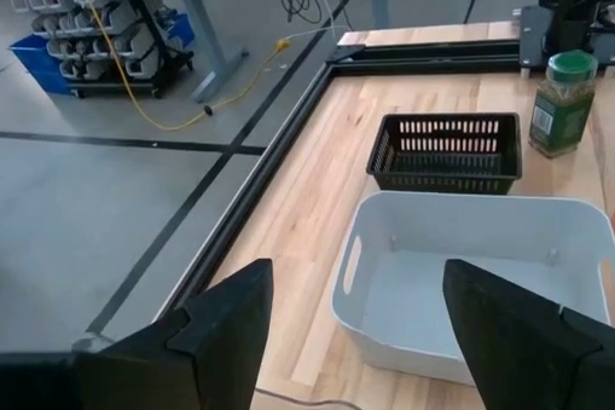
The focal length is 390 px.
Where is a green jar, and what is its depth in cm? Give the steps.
Position in the image: (566, 88)
Opposite edges: (549, 157), (576, 51)
Size in the image = sqrt((576 - 549)**2 + (157 - 51)**2) = 109 px
Real size ~ 11.4 cm
Depth = focal length * real size / size in the image = 390 * 11.4 / 109 = 40.8 cm
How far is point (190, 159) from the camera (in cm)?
216.7
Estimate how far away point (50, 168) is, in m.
2.401
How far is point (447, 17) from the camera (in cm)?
275.0
